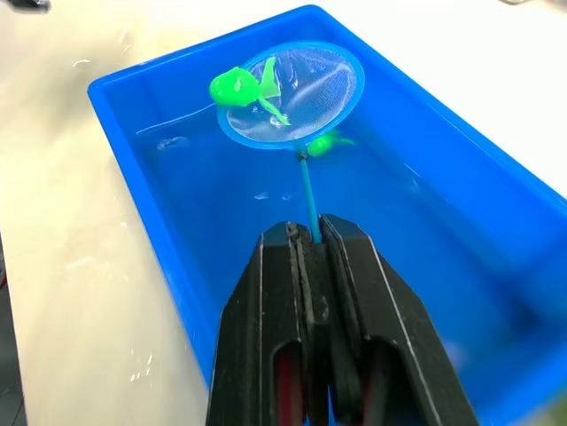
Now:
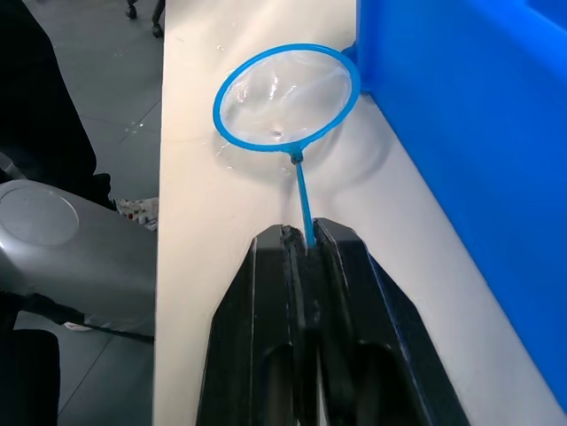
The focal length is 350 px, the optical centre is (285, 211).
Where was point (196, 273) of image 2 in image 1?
[50, 347]
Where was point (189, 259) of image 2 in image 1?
[44, 338]
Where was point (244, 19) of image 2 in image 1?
[66, 112]
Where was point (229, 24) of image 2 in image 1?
[54, 119]
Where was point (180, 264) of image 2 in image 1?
[37, 344]
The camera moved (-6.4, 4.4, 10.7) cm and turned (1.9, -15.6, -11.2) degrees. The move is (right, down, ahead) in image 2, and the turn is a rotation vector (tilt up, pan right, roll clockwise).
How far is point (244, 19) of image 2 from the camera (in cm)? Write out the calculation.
In image 1: (66, 112)
Lens distortion: small
Corrected for the turn = (66, 112) rotated by (-1.9, 15.6, 11.2) degrees = (201, 107)
Shift in y = 107 - 19 = 88 px
Pixels from centre = 107 - 211 = -104 px
Depth = (focal length · move down - pixels from centre · move ahead) / shift = (350 · 4.4 - (-104) · 10.7) / 88 = (1540 - (-1112.8)) / 88 = 2652.8 / 88 = 30.1 cm
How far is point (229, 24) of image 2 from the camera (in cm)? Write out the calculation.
In image 1: (54, 119)
Lens distortion: small
Corrected for the turn = (54, 119) rotated by (-1.9, 15.6, 11.2) degrees = (191, 112)
Shift in y = 112 - 24 = 88 px
Pixels from centre = 112 - 211 = -99 px
Depth = (focal length · move down - pixels from centre · move ahead) / shift = (350 · 4.4 - (-99) · 10.7) / 88 = (1540 - (-1059.3)) / 88 = 2599.3 / 88 = 29.5 cm
